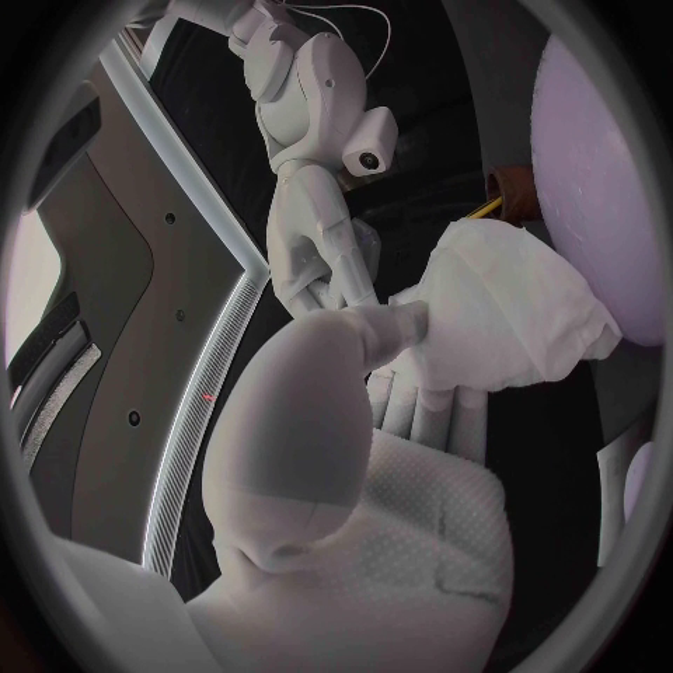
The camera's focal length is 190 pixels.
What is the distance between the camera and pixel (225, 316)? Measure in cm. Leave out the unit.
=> 128.6
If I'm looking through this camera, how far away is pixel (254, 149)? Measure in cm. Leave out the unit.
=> 87.9
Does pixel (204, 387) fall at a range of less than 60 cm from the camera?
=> No.
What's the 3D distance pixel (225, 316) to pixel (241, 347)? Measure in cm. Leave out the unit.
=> 23.0
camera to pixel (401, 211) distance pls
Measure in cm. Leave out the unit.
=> 96.8
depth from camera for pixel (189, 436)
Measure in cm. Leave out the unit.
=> 100.4
